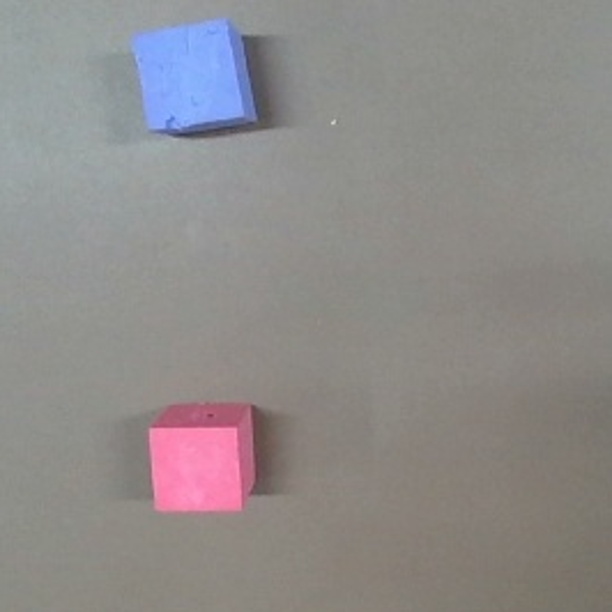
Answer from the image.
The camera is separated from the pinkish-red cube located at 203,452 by 23in.
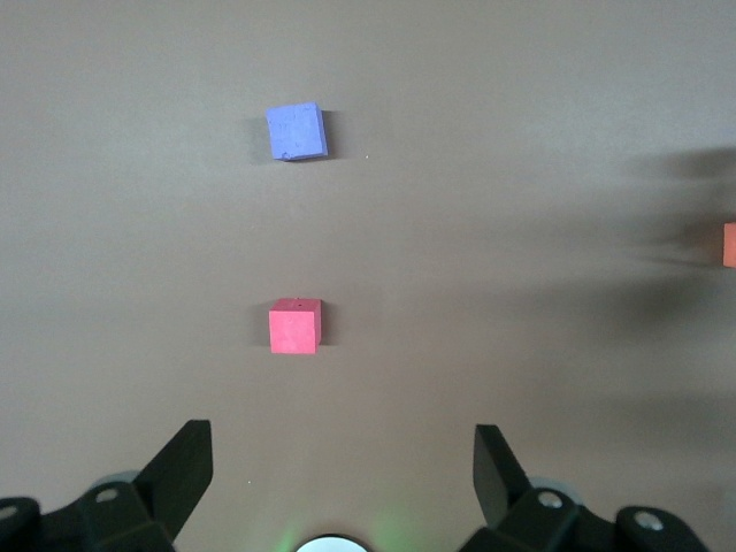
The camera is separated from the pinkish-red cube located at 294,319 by 23in.
